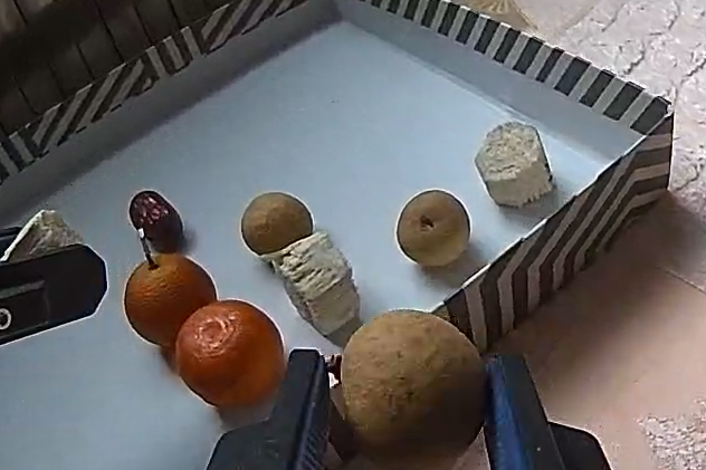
the brown round fruit near [413, 387] measured width - 25 mm
the brown round fruit near [413, 387] camera distance - 108 mm
